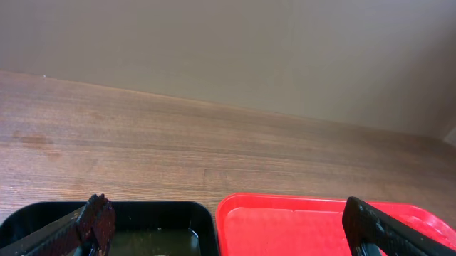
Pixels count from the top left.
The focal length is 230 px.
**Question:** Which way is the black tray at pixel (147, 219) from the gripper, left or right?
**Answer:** left

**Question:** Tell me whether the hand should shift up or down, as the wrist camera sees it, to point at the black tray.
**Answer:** down

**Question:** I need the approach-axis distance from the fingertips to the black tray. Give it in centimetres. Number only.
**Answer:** 12

